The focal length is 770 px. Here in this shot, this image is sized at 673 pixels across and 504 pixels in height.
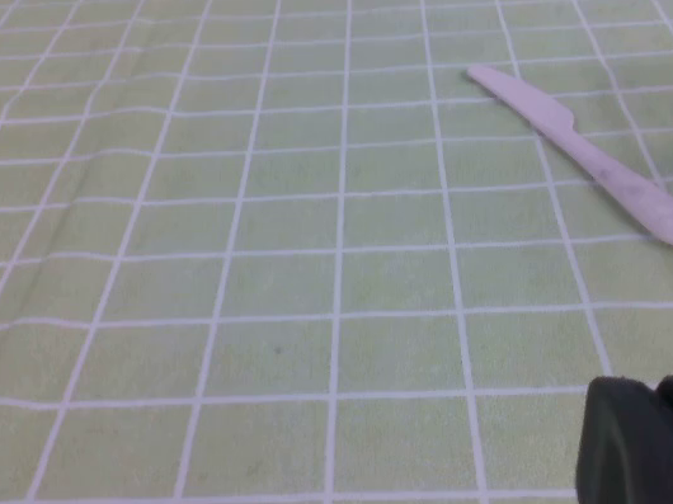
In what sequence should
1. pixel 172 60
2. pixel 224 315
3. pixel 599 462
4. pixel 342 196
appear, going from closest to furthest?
1. pixel 599 462
2. pixel 224 315
3. pixel 342 196
4. pixel 172 60

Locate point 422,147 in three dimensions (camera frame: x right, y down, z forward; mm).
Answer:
(43, -53, 391)

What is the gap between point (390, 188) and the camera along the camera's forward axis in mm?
368

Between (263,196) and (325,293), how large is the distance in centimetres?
7.8

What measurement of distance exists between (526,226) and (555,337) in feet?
0.22

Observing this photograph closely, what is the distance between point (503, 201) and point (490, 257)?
39 millimetres

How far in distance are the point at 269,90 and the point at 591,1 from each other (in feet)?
0.72

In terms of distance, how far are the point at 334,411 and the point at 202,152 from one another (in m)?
0.19

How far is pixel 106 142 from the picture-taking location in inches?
16.62

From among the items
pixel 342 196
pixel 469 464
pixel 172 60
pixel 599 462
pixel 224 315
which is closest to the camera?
pixel 599 462

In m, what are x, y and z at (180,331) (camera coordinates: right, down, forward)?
(-0.062, 0.032, 0.307)

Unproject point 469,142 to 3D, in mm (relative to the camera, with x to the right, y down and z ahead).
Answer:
(67, -55, 391)

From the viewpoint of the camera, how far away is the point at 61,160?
0.41 meters

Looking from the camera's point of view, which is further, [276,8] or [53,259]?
[276,8]

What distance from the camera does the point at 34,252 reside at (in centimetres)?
35.6

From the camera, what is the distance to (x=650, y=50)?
444 mm

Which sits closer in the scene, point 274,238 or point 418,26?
point 274,238

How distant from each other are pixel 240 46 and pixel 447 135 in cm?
17.1

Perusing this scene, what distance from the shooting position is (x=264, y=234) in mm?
350

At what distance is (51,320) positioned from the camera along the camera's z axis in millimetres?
319

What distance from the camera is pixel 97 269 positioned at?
34.2 cm

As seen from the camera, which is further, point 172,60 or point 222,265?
point 172,60

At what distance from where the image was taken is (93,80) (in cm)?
48.1
